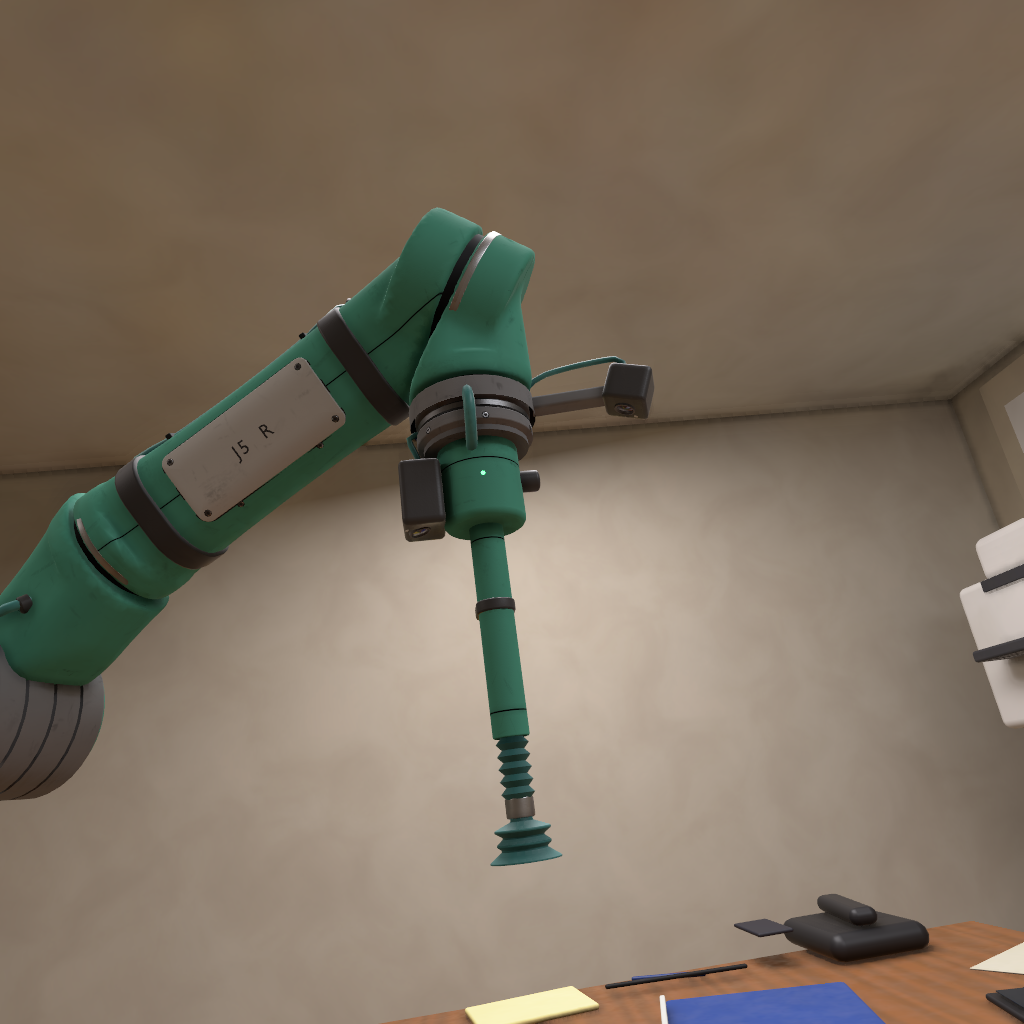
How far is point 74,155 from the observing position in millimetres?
1879

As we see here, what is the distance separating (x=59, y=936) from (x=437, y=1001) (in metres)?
1.40

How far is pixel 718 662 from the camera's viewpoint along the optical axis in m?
3.32

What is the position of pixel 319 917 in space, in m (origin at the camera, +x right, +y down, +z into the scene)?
(-0.723, 1.523, 2.834)

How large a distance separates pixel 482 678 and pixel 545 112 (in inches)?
84.94

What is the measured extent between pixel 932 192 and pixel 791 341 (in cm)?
83.1

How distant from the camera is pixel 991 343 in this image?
341.6 centimetres

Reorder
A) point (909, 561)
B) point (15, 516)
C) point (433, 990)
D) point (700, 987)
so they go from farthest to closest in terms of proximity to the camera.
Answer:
point (909, 561) > point (15, 516) > point (433, 990) > point (700, 987)

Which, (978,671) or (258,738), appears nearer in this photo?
(258,738)

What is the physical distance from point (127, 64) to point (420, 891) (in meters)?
2.78

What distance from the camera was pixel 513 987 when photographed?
280.4 centimetres

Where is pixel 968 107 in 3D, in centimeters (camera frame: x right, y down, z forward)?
(127.6, -113.1, 210.9)

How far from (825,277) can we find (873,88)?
83.6cm

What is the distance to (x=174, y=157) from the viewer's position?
1.92 metres

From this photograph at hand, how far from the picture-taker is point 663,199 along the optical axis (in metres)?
2.29

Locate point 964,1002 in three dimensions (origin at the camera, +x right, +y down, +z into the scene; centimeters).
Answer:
(74.0, 80.2, 123.3)

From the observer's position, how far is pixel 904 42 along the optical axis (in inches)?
74.25

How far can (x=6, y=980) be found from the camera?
2.68 m

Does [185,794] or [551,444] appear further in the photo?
[551,444]

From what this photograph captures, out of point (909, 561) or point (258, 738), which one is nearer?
point (258, 738)

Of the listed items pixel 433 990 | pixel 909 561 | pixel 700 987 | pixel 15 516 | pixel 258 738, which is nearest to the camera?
pixel 700 987

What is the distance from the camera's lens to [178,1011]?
2.69 metres

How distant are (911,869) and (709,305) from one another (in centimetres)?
241.2
